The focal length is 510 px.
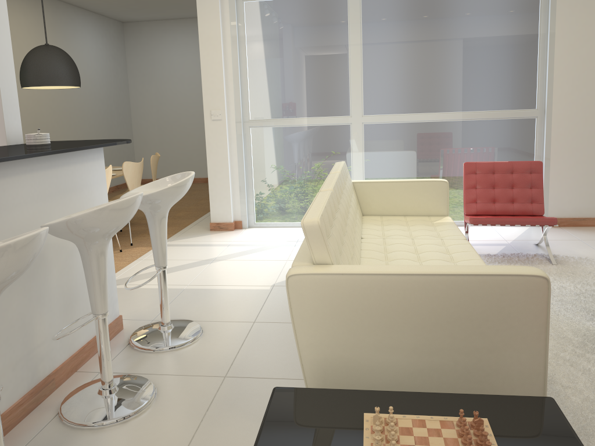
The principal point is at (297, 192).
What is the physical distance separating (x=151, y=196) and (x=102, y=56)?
7.37 meters

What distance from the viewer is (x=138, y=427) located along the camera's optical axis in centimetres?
228

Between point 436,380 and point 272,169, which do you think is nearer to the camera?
point 436,380

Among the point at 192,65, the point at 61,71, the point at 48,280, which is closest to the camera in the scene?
the point at 48,280

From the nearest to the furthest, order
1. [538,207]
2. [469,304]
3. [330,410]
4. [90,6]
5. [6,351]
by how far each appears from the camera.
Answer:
[330,410] < [469,304] < [6,351] < [538,207] < [90,6]

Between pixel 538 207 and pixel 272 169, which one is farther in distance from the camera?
pixel 272 169

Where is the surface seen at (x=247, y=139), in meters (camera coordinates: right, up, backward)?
(-0.58, 0.61, -5.97)

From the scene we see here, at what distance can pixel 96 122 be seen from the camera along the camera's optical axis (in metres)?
9.02

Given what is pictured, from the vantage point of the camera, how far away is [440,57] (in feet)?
18.2

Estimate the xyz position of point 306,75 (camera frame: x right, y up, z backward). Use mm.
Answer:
(101, 1312, -5770)

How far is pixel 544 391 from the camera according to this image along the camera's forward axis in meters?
1.92

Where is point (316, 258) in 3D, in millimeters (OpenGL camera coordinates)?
(78, -264, -2070)

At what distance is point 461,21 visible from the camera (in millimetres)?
5462

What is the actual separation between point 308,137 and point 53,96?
4.36 meters

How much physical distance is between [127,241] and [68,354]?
3032 mm

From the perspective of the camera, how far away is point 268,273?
4.36 m

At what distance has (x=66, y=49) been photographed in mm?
8152

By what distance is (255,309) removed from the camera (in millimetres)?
3587

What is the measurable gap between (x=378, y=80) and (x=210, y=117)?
6.32 ft

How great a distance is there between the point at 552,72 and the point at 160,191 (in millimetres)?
4426

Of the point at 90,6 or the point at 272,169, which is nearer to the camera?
the point at 272,169

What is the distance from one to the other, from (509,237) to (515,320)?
361cm

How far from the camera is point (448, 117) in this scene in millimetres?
5627
